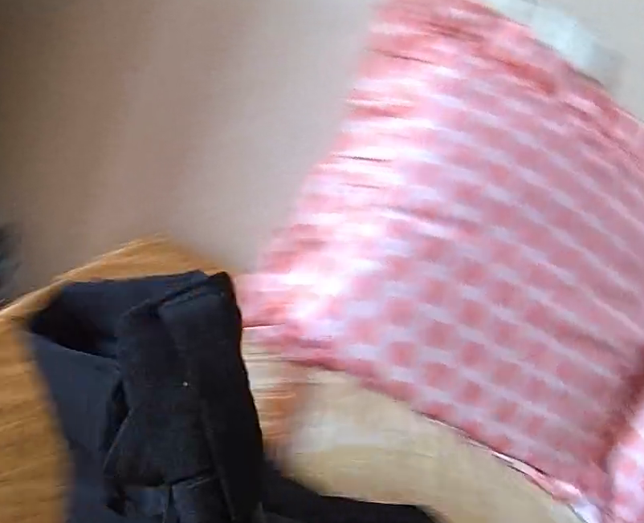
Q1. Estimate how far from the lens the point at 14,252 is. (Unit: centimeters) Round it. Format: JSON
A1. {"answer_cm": 65}

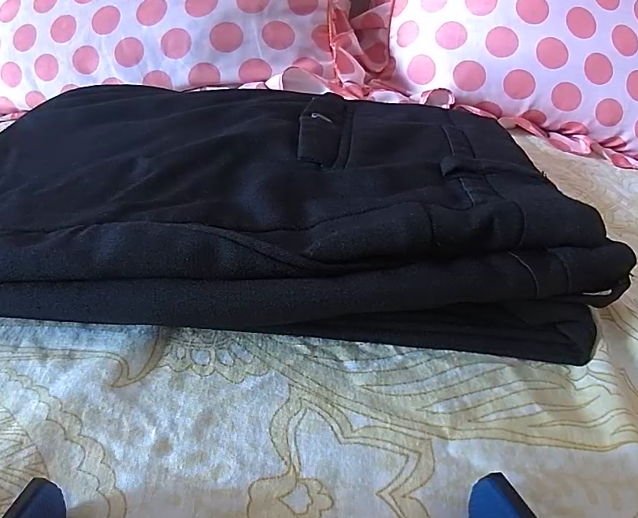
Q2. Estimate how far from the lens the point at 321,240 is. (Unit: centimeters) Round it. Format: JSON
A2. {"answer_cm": 15}

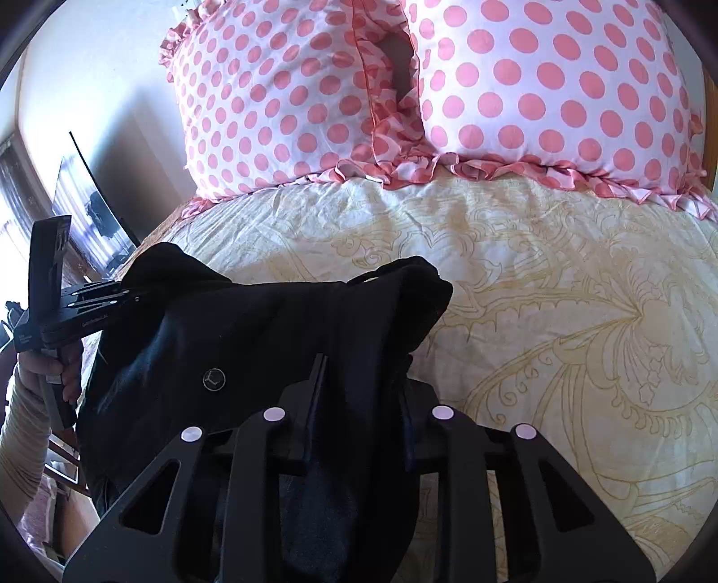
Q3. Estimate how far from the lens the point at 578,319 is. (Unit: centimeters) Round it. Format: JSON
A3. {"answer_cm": 13}

